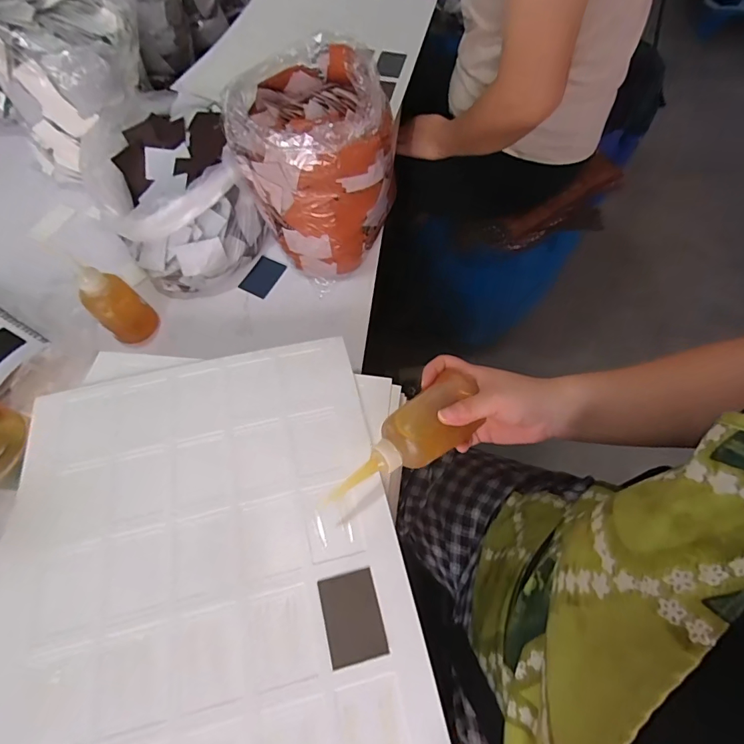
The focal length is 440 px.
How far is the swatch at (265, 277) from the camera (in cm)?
67.0
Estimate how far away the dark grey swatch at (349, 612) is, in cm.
37.6
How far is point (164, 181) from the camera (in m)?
0.58
